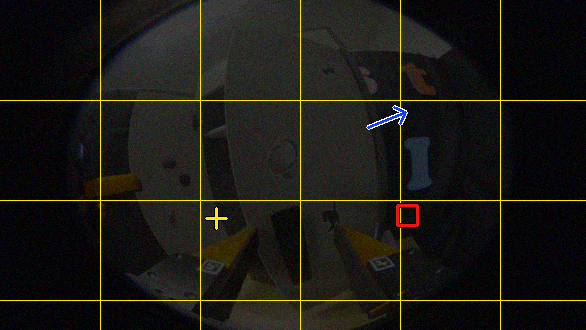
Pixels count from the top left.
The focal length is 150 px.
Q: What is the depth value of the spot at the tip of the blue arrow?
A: 49.4 cm
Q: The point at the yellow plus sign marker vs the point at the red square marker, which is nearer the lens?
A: the point at the yellow plus sign marker
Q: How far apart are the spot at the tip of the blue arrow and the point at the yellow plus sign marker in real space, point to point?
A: 95.5 cm
